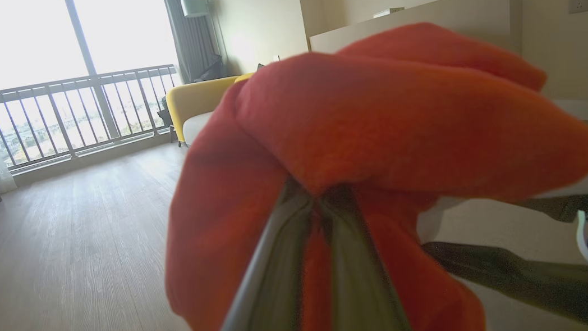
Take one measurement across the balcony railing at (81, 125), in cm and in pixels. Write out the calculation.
Actual size: about 74.2 cm
Endpoints: (74, 78), (86, 153)
Size in pixels = sqrt((86 - 74)^2 + (153 - 78)^2) = 76 px
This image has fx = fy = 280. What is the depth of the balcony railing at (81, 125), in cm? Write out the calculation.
Distance from the camera = focal length * actual size / size in pixels = 280 * 74.2 / 76 = 273.4 cm
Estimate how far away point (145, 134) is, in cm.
299.6
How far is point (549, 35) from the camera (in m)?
1.32
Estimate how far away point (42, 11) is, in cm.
242.3
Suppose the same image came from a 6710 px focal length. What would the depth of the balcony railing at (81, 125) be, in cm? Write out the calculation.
Distance from the camera = focal length * actual size / size in pixels = 6710 * 74.2 / 76 = 6551.1 cm
